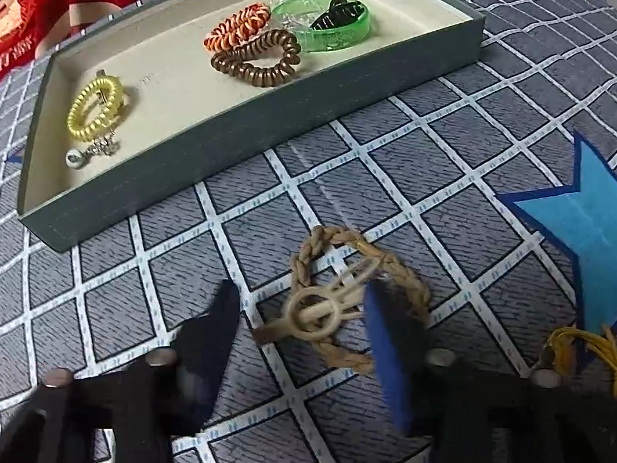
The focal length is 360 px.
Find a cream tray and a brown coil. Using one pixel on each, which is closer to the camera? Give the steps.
Cream tray: at (231, 123), depth ≈ 15.8 cm
Brown coil: at (234, 63), depth ≈ 20.4 cm
Compare the depths: 15.8 < 20.4
Closer: cream tray
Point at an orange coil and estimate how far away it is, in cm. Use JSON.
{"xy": [250, 21], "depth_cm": 21.1}
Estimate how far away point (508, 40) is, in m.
0.223
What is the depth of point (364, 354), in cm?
11.6
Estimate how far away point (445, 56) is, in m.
0.192
